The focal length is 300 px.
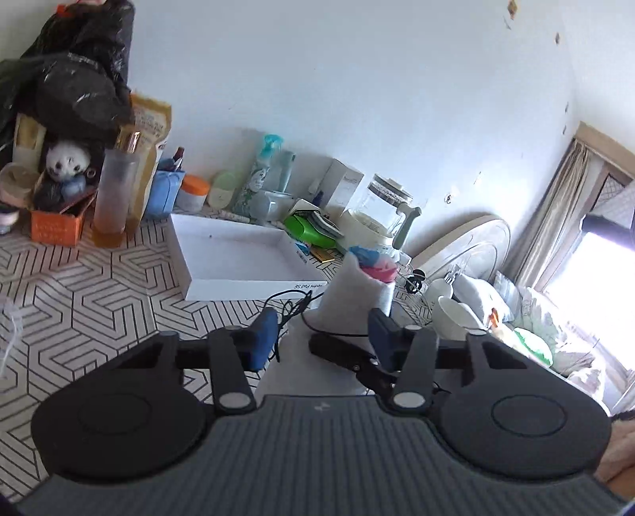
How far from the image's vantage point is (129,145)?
1.077 ft

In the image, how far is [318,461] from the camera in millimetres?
42

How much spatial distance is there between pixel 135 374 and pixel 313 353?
167 millimetres

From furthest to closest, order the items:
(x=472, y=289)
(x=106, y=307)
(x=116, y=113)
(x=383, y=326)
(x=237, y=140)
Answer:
(x=472, y=289) → (x=237, y=140) → (x=116, y=113) → (x=106, y=307) → (x=383, y=326)

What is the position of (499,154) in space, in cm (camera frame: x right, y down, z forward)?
(97.0, -48.5, 133.4)

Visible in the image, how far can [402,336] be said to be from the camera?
100mm

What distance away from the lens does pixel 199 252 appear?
0.500 metres

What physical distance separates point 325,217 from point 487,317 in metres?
1.220

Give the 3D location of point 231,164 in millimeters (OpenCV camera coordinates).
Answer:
(-210, -189, 662)

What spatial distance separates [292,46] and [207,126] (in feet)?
0.866

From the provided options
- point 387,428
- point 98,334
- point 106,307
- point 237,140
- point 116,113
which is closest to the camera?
point 387,428

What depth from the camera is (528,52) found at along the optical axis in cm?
98.2

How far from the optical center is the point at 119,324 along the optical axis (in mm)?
287

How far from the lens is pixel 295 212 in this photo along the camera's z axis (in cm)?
71.6

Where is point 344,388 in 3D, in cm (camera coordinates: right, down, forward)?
(1.9, 11.0, 20.7)

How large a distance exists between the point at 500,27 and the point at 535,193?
5.934 ft

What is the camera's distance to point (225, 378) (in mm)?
69

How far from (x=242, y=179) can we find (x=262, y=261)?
23.8 cm

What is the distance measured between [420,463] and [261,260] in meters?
0.562

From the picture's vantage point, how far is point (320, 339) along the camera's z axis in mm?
214

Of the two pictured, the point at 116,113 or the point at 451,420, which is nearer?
the point at 451,420

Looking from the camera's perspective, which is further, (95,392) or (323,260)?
(323,260)

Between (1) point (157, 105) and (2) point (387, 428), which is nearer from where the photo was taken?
(2) point (387, 428)
